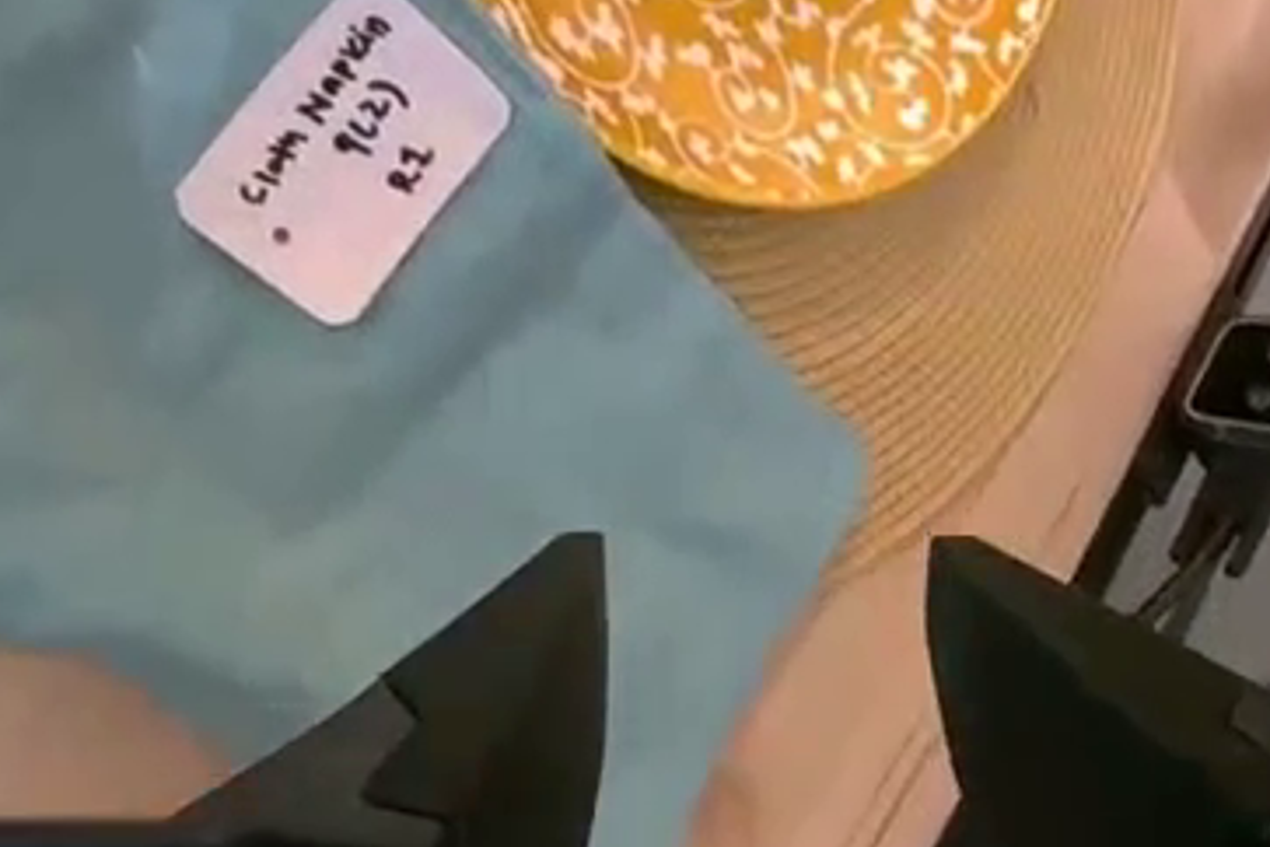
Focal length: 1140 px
In real life, the small white handwritten label located at (344, 155) is about 2.1 inches long.
The small white handwritten label located at (344, 155) is approximately 1.4 inches in width.
Measured from the camera, the small white handwritten label located at (344, 155) is 7.7 inches away.
